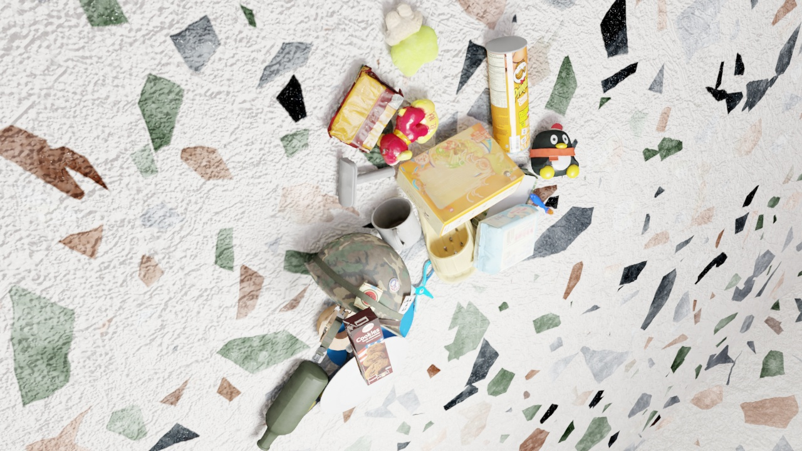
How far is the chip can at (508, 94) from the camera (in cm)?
111.8
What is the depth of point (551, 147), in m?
1.197
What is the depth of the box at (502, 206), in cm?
127.8
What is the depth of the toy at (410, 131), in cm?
104.0
